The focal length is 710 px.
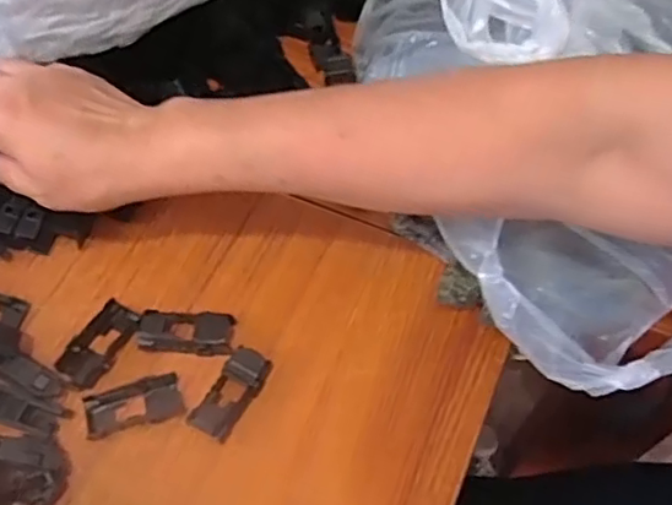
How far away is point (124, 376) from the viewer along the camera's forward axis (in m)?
0.406

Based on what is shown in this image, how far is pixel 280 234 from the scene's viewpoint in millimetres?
465

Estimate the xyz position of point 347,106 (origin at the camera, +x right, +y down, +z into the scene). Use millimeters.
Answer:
(6, -73, 356)

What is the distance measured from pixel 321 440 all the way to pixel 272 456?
0.029 m

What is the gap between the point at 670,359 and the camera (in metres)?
0.410

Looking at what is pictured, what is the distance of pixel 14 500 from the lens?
36.3 cm

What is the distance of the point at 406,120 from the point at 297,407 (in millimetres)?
172

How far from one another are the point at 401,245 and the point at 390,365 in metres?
0.085

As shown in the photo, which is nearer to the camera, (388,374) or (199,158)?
(199,158)

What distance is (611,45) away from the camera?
43.1cm

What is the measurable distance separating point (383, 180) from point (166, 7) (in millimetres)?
185

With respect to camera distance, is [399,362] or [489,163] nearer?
[489,163]

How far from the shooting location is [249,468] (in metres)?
0.386

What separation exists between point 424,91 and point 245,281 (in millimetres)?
171

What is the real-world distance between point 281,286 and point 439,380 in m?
0.112

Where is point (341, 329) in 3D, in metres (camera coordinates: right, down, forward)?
(0.003, 0.046, 0.431)

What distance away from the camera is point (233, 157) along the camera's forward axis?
0.365 metres

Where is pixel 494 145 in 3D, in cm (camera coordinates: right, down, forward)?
(7.5, -5.1, 34.0)

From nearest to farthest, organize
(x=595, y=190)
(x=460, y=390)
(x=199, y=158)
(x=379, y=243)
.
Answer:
1. (x=595, y=190)
2. (x=199, y=158)
3. (x=460, y=390)
4. (x=379, y=243)

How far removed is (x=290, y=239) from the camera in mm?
464

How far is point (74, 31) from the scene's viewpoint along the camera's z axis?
16.56 inches

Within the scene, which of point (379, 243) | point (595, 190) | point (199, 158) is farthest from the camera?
point (379, 243)

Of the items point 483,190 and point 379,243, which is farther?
point 379,243
